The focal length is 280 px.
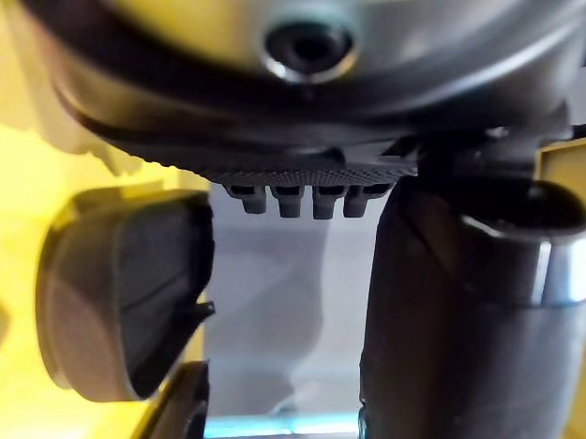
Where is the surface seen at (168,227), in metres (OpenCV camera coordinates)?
(-0.094, 0.007, 0.218)

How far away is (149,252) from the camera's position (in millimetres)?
198

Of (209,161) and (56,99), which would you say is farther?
(56,99)

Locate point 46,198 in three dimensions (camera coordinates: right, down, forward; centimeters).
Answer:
(-12.8, -1.1, 15.4)

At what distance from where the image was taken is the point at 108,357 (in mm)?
138

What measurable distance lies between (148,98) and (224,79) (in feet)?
0.05

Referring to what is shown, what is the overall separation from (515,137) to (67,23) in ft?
0.25

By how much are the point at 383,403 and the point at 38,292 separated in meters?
0.17

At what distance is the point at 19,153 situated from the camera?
0.14 m

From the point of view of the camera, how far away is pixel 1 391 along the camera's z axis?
11.9 centimetres

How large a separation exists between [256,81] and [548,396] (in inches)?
2.97

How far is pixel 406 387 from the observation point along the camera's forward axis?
0.06 m

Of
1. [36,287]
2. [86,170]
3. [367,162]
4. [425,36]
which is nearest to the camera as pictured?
[425,36]

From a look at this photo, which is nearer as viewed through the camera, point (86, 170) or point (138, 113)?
point (138, 113)

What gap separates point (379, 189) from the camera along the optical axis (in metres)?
0.11

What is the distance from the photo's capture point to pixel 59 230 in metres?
0.16

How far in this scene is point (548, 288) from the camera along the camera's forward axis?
42 millimetres

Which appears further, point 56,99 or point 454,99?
point 56,99

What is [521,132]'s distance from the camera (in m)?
0.05

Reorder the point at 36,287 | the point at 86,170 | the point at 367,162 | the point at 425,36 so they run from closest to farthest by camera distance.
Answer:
the point at 425,36
the point at 367,162
the point at 36,287
the point at 86,170

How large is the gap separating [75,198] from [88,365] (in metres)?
0.10

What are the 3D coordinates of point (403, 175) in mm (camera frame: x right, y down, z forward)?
(27, -11, 69)

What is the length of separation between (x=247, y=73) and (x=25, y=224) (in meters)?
0.15
